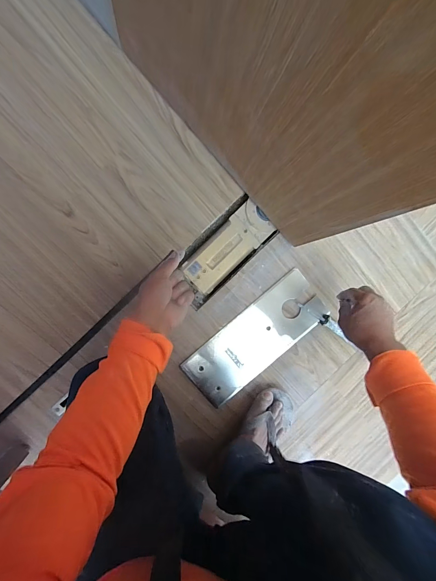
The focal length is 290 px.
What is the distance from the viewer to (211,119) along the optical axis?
0.506 meters

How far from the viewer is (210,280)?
2.035 ft

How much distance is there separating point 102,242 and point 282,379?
475 mm

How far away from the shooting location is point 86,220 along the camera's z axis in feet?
1.888

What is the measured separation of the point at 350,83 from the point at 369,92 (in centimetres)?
2.0

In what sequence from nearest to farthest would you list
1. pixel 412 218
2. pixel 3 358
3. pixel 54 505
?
pixel 54 505 < pixel 3 358 < pixel 412 218

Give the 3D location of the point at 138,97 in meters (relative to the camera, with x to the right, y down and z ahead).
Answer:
(-0.151, -0.354, 0.578)

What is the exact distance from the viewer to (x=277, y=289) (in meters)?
0.636

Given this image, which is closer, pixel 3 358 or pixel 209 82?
pixel 209 82

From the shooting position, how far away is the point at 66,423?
34.3cm

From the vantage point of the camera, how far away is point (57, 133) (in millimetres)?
560

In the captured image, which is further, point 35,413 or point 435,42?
point 35,413

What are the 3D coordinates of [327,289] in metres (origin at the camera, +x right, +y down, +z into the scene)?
(0.233, 0.005, 0.651)

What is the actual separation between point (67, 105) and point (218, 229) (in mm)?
357

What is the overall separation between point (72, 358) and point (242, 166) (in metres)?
0.491

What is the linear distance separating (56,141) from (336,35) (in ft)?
1.638

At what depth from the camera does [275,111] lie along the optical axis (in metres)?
0.377

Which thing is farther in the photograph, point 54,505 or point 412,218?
point 412,218

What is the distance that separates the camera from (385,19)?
9.31 inches

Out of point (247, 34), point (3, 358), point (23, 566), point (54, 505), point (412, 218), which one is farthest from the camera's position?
point (412, 218)

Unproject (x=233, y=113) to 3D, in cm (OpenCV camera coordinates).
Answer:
(2.0, -25.0, 45.1)

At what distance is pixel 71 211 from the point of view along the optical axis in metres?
0.568

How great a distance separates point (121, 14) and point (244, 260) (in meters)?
0.441
